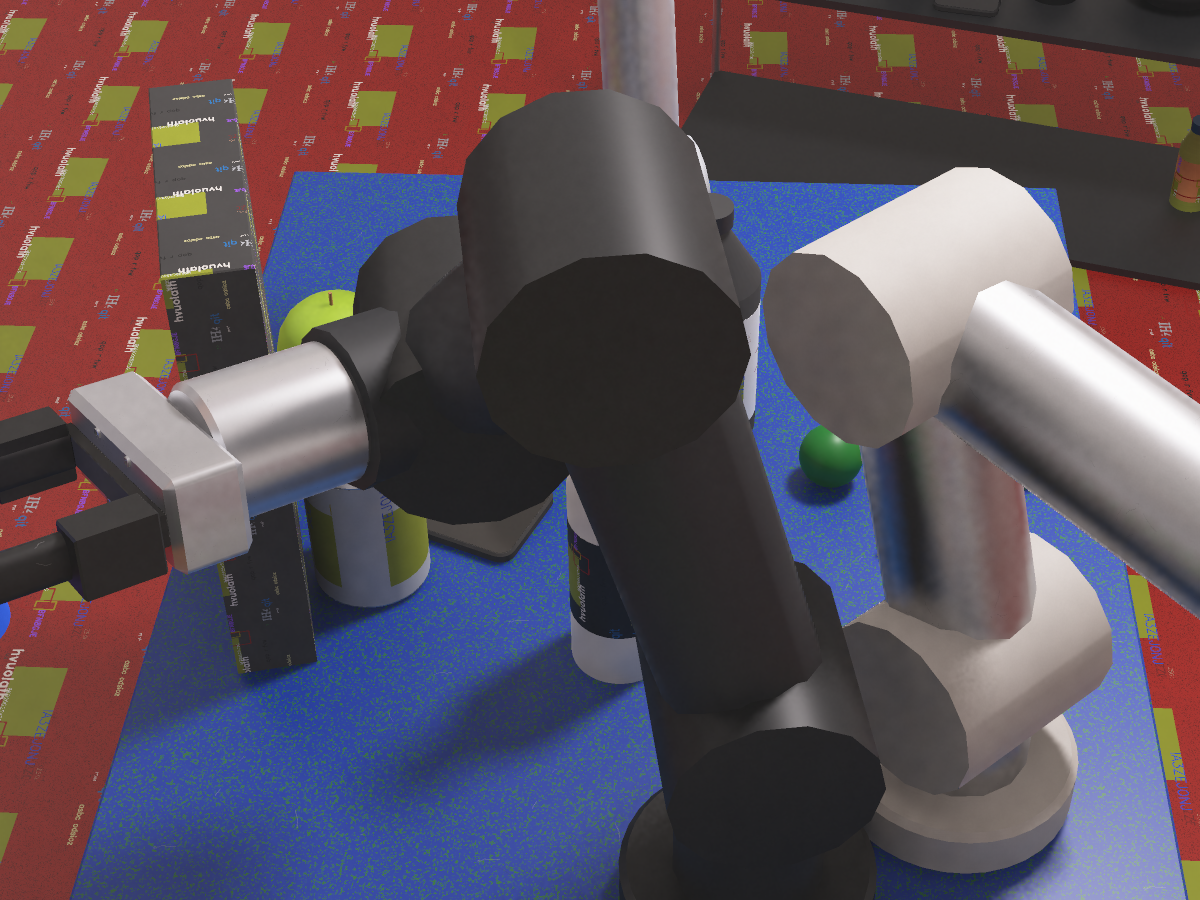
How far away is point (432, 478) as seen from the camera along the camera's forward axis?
97.2cm

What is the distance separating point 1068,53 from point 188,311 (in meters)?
2.148

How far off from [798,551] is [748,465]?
0.451 m

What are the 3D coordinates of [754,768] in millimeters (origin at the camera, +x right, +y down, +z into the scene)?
(72, 149, 947)

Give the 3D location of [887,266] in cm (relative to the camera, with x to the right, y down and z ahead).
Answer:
(13.4, -8.6, 94.5)

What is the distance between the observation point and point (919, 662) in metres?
1.039

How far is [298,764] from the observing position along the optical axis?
1188 millimetres

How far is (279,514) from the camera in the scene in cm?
116.2

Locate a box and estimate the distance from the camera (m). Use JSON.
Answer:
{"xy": [224, 338], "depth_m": 1.073}

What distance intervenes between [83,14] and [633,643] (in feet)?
7.121

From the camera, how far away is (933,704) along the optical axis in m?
1.046

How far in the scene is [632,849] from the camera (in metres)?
1.095

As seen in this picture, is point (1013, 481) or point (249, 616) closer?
point (1013, 481)

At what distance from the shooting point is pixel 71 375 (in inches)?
95.52

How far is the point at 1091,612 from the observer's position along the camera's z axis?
42.50 inches

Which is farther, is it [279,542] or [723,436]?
[279,542]

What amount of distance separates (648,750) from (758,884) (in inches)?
6.67

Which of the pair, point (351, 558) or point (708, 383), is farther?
point (351, 558)
